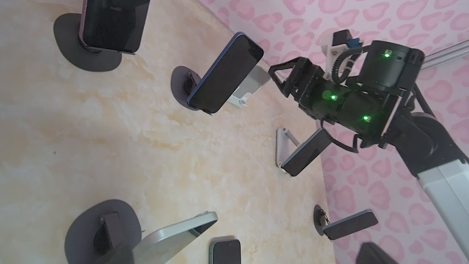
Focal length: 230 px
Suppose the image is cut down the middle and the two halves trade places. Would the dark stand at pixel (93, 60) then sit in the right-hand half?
yes

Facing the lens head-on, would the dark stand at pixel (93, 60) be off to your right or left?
right

